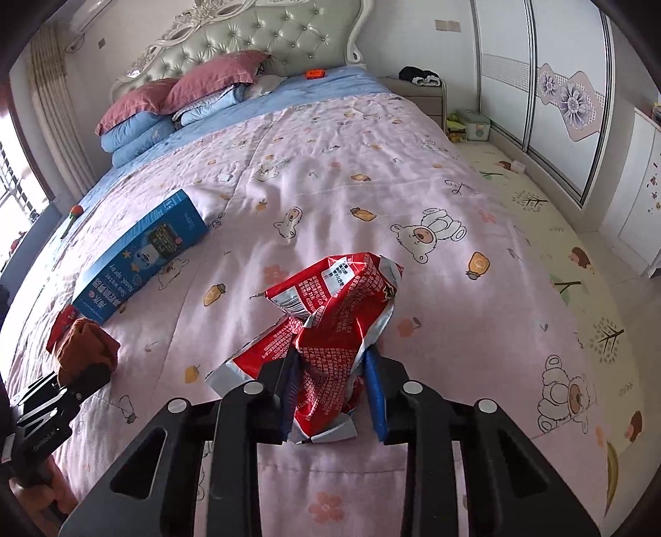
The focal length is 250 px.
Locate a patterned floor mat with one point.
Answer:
[578, 269]

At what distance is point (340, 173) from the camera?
0.263 metres

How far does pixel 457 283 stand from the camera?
0.494ft

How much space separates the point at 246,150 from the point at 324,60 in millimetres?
1402

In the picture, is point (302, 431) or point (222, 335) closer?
point (302, 431)

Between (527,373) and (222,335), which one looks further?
(222,335)

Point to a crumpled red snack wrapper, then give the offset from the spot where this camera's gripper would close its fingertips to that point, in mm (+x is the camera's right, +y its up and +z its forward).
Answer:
(331, 322), offset (0, 18, -24)

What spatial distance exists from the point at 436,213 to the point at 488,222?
48 mm

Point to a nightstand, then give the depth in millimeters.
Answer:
[417,93], 1139 millimeters

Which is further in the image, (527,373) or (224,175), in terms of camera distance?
(224,175)

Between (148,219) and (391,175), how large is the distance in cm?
25.6

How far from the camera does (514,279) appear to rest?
0.142 metres

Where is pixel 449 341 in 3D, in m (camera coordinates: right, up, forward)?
(0.068, -0.036, 0.129)

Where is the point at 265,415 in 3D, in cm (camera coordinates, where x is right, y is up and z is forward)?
(-1.9, -4.2, 6.8)

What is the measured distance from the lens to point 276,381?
0.082 metres

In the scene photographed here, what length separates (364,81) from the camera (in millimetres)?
747

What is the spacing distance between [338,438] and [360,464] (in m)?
0.018

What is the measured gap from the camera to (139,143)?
1072mm

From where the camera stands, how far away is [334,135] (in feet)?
1.138

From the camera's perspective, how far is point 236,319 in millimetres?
165
